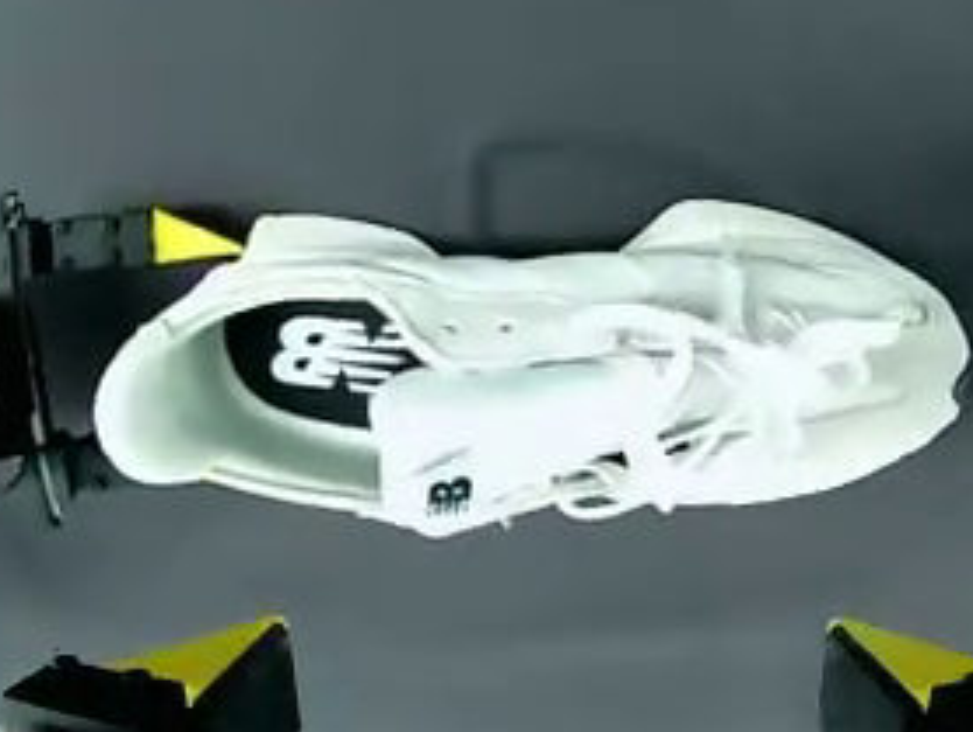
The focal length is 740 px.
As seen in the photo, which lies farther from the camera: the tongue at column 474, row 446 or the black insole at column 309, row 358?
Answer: black insole
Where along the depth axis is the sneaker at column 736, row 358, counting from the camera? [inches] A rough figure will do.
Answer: 8
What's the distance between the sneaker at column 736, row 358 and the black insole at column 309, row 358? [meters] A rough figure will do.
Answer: 0.14
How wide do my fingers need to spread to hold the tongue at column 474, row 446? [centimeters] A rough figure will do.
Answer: 4
